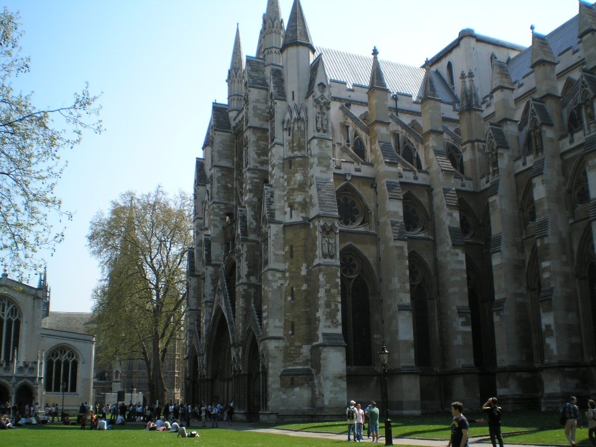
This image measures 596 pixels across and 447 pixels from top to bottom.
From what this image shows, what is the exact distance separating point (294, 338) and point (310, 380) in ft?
6.69

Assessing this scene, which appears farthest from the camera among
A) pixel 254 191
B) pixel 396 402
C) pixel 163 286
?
pixel 163 286

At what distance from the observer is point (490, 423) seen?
539 inches

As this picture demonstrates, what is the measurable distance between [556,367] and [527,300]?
430 centimetres

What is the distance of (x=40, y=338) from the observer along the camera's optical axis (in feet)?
147

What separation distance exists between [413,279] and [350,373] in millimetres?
6021

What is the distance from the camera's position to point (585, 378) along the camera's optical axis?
26.4 m

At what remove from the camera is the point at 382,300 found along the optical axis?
31.0m

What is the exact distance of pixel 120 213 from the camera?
4344 centimetres

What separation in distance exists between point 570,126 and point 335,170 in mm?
11495

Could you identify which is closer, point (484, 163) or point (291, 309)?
point (291, 309)

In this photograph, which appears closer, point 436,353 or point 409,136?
point 436,353

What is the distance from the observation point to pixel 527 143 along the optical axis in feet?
107

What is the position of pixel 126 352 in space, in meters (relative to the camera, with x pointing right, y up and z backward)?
(-11.28, -8.47, -42.56)

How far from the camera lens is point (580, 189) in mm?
28484

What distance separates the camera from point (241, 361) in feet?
107

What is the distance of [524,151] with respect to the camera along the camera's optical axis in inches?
1259

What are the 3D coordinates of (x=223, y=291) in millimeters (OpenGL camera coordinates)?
(-4115, -3785, -35969)

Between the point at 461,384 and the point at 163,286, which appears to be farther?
the point at 163,286

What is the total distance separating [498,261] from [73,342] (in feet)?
102

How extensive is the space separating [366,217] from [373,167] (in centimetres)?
270

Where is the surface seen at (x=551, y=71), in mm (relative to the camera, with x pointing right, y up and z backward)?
(12008, 7199, -30781)

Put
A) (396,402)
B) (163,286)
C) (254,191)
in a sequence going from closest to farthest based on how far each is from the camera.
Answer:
(396,402) < (254,191) < (163,286)
